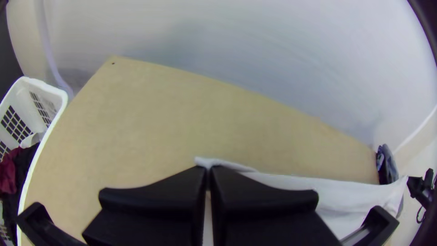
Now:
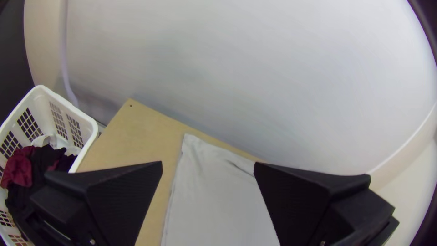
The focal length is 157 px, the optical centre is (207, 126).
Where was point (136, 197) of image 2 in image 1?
on the gripper
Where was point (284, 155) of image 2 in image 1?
[336, 113]
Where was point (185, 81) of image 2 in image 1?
[185, 12]
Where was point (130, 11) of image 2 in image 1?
out of view
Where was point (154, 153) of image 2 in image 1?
[142, 119]
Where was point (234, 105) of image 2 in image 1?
[263, 36]
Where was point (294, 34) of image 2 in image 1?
out of view
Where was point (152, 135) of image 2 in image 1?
[141, 92]
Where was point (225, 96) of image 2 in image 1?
[248, 24]
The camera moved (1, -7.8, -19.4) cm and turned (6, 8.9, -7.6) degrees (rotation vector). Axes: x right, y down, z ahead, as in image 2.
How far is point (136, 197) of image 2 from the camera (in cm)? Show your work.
In image 1: it moves with the camera, so can't triangulate
Depth by eye ≈ 7.0 cm
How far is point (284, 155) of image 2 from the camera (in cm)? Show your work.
In image 1: (336, 113)
Lens distortion: too large to triangulate
Depth by eye ≈ 64.3 cm
